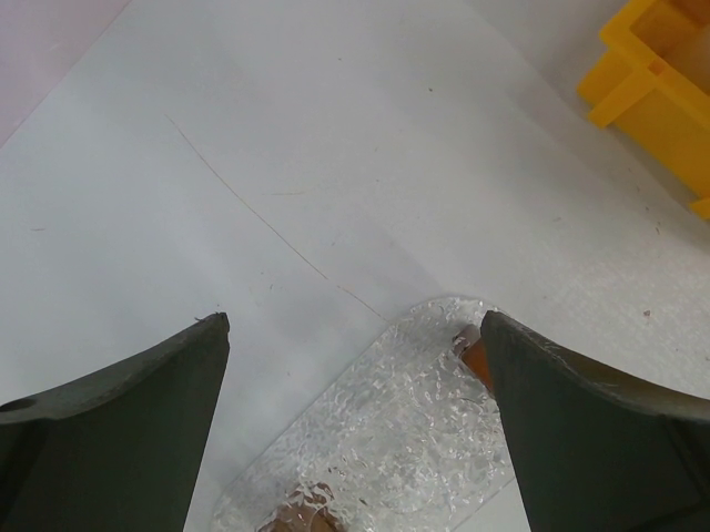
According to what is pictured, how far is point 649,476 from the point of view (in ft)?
0.212

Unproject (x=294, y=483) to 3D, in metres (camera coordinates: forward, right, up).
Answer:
(0.320, -0.048, -0.159)

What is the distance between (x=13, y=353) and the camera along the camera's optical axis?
0.356 metres

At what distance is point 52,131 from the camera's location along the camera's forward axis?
0.358 m

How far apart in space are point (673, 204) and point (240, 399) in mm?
340

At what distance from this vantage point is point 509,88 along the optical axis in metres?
0.309

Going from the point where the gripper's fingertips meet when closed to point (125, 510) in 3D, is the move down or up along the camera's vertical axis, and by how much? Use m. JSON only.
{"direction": "down", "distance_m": 0.030}

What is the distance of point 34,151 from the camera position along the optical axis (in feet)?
1.179

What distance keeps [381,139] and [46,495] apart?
0.296m

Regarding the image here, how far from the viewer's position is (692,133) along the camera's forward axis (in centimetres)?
23.7

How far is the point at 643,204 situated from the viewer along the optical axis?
295 mm

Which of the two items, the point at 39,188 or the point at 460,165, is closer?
the point at 460,165

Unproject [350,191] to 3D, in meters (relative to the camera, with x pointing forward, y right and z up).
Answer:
(0.323, -0.007, 0.058)

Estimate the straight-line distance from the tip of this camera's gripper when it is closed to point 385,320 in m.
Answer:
0.170

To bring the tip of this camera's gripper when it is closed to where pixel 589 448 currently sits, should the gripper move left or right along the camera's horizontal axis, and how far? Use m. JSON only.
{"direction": "right", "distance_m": 0.045}

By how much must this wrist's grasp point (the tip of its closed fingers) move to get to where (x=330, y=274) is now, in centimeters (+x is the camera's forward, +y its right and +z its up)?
(17.4, -2.0, 1.4)

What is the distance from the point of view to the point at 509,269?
306 millimetres

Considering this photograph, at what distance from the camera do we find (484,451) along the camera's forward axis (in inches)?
11.93

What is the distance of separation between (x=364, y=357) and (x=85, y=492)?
0.827ft

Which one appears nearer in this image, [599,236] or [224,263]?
[599,236]

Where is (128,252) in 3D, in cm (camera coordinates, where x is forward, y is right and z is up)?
(34.6, -18.5, 1.4)

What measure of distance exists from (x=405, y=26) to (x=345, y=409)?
28.8 cm

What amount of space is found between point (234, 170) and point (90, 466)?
0.951ft

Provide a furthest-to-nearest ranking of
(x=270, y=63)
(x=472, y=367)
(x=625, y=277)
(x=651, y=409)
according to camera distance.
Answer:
1. (x=270, y=63)
2. (x=625, y=277)
3. (x=472, y=367)
4. (x=651, y=409)

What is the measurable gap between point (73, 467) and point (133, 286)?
1.008ft

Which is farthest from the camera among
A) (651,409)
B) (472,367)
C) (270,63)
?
(270,63)

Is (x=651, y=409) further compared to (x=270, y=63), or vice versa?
(x=270, y=63)
